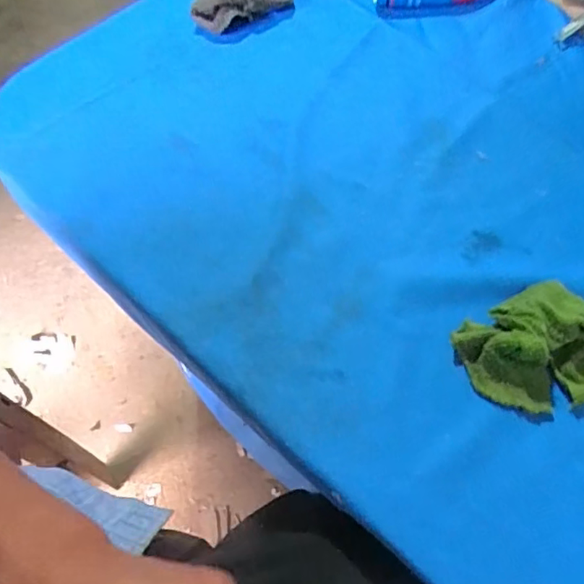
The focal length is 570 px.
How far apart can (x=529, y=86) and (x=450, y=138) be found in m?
0.105

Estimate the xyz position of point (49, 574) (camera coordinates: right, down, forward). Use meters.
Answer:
(-0.117, 0.136, 0.273)

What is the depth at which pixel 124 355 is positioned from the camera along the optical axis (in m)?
1.131

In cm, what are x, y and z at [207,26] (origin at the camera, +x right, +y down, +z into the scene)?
(-8.7, -27.3, 59.8)

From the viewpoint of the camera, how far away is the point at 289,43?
0.590 meters

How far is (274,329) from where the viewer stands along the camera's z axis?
425 millimetres

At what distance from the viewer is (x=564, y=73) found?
1.792 feet

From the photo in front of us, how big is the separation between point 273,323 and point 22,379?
88.5cm

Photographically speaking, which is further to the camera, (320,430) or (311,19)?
(311,19)

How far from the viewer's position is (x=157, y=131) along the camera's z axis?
53.5 cm

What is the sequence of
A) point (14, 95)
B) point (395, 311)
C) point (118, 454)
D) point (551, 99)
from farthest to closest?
point (118, 454) > point (14, 95) > point (551, 99) > point (395, 311)

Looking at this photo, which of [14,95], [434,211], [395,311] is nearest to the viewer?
[395,311]

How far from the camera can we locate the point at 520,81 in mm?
542

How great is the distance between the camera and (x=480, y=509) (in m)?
0.351

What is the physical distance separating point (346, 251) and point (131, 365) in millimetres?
773

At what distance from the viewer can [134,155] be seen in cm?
52.6

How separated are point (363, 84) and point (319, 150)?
10.3cm

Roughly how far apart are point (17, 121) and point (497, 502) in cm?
53.1

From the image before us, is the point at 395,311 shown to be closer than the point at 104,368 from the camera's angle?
Yes

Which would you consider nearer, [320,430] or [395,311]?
[320,430]

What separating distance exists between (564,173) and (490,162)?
62 mm

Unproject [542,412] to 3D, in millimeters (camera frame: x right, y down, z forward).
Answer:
(169, 81, 376)

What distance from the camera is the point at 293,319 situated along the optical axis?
428 mm
